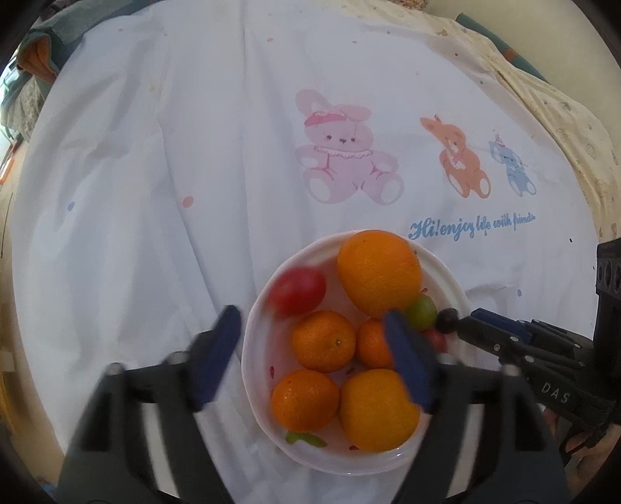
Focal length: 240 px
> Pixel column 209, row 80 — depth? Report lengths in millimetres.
215 millimetres.
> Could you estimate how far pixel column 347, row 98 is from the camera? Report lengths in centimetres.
26.0 centimetres.
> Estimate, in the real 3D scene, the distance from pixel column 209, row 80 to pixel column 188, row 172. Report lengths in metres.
0.141 metres.
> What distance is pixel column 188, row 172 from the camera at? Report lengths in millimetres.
183 millimetres.
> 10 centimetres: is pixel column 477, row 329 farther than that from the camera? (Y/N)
Y.
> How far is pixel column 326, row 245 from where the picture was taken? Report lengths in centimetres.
17.8 centimetres.
